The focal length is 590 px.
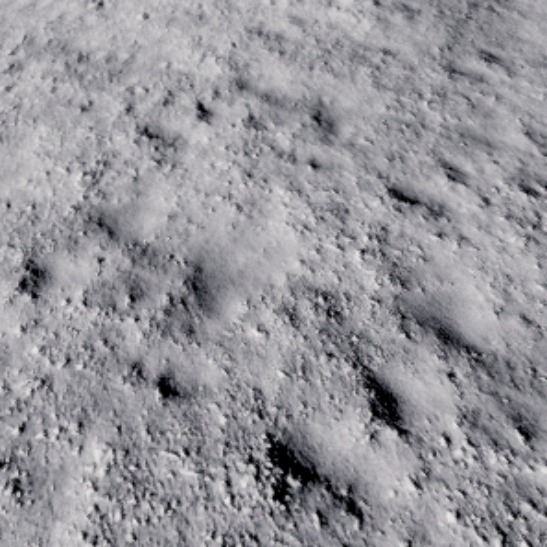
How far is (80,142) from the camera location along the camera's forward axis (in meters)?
8.90

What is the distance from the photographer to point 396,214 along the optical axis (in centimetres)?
776

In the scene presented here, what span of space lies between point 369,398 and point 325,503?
1090mm

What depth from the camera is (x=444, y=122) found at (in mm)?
9489

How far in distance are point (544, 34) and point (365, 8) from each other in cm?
383

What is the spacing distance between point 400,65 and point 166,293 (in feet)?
22.5

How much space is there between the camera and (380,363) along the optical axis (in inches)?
239

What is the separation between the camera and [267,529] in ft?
16.1

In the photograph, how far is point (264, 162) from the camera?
855cm

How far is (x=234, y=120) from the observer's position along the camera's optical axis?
941 cm

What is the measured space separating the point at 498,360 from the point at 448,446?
3.91 ft

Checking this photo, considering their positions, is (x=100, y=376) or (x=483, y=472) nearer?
(x=483, y=472)

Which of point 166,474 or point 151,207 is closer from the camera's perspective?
point 166,474

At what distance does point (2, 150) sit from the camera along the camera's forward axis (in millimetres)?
8758

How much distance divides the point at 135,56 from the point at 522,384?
8.96 m

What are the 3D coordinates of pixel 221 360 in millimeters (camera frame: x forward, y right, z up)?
(6072, -514, -814)

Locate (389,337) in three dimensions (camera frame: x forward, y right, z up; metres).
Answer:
(6.32, 1.21, -0.62)

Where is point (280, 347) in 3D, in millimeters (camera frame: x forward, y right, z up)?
(6203, 75, -704)

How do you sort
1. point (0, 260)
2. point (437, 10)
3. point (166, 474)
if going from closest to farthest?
1. point (166, 474)
2. point (0, 260)
3. point (437, 10)

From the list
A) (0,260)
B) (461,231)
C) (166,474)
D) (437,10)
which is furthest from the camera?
(437,10)

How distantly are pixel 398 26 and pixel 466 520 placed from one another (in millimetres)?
10052

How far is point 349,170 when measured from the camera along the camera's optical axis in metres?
8.45

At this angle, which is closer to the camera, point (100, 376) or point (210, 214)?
point (100, 376)
